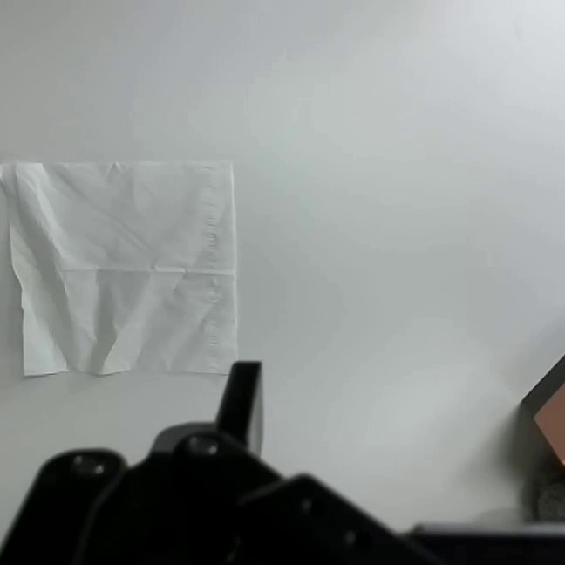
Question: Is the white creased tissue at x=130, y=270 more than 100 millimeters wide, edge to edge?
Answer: Yep.

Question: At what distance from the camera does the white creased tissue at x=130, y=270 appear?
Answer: 61.6 centimeters.

